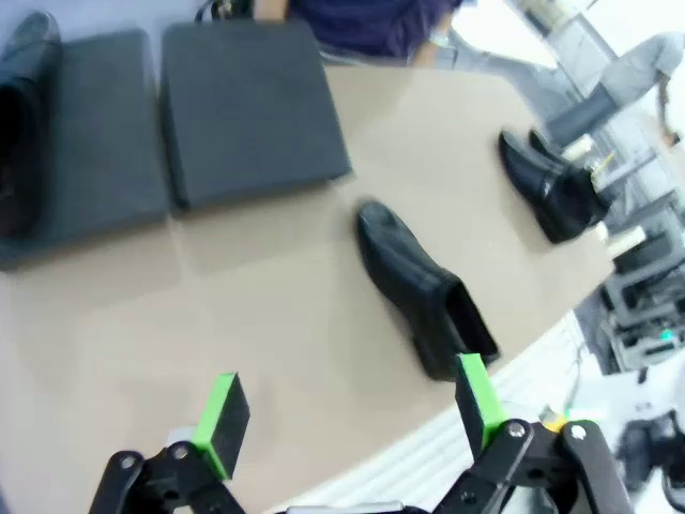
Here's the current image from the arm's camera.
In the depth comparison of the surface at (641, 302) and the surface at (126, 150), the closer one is the surface at (126, 150).
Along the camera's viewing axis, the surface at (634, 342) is two hundred seventeen centimetres out.
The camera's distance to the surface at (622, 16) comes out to two hundred forty-two centimetres.
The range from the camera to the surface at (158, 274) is forty centimetres.
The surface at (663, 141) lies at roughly one hundred fifty-seven centimetres from the camera.
